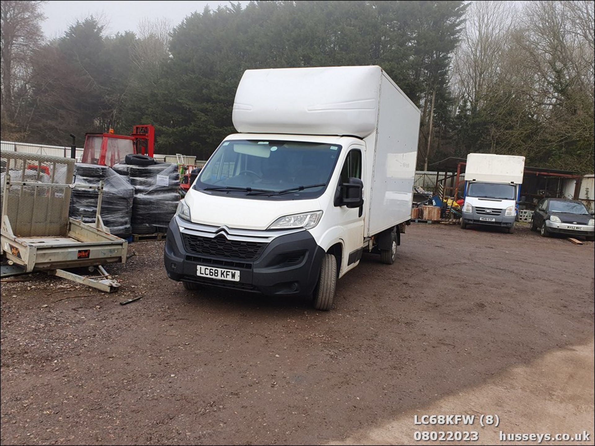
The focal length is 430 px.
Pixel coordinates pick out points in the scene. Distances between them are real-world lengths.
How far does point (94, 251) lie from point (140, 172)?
371 cm

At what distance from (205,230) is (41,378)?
2.11 meters

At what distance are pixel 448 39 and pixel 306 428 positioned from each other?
1765 centimetres

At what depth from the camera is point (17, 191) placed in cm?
593

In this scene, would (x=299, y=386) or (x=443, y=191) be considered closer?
(x=299, y=386)

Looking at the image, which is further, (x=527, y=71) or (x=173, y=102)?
(x=173, y=102)

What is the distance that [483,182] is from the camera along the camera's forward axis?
17.6m

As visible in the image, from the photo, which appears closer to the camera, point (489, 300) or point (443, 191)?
point (489, 300)

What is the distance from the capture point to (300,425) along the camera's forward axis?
9.80ft

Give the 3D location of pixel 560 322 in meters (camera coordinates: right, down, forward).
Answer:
(3.44, 1.31, 5.63)

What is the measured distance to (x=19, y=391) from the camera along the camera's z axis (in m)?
3.15

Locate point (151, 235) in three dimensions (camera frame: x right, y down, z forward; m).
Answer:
(-3.13, 0.26, 9.19)

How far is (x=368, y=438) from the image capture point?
2.87m

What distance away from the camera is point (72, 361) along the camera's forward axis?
3662 millimetres

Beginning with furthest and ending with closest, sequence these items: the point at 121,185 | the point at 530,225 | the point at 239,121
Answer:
the point at 530,225 > the point at 121,185 > the point at 239,121

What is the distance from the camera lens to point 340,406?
325 centimetres

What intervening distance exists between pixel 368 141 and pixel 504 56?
261 centimetres

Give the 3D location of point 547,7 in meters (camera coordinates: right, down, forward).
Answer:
(1.36, -1.17, 2.34)

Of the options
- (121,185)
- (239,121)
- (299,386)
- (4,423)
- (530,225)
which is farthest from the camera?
(530,225)

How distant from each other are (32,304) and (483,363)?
494cm

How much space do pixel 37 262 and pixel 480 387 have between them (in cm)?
514

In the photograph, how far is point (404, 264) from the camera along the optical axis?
9.17 metres

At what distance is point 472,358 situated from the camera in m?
4.34
